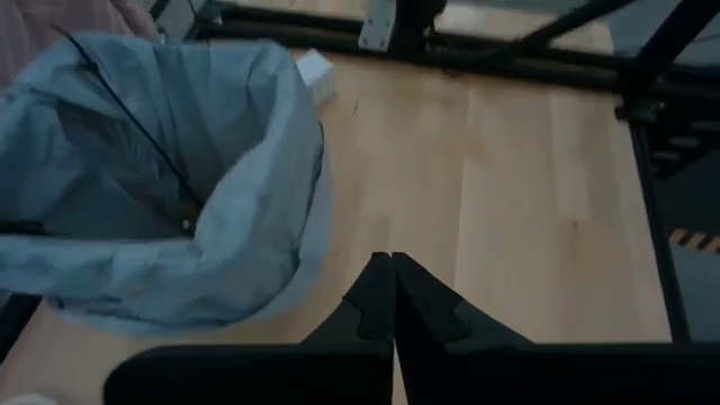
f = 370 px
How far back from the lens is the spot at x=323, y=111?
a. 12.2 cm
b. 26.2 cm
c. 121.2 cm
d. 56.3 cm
d
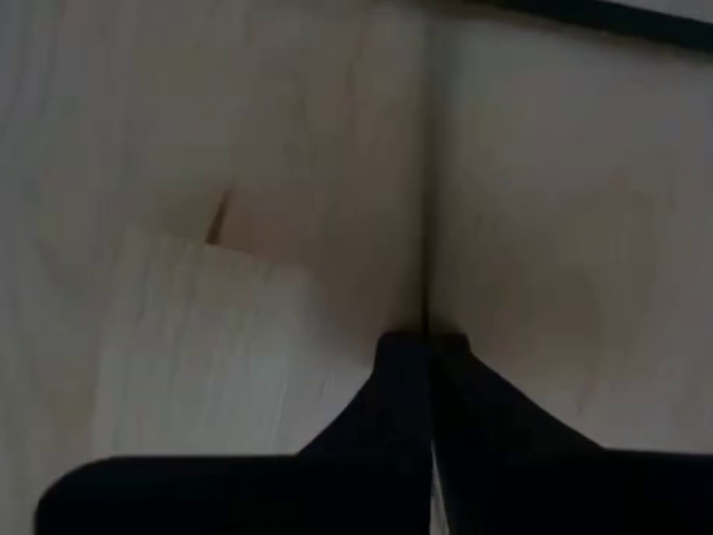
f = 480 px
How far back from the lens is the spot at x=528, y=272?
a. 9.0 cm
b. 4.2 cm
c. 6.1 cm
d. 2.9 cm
a
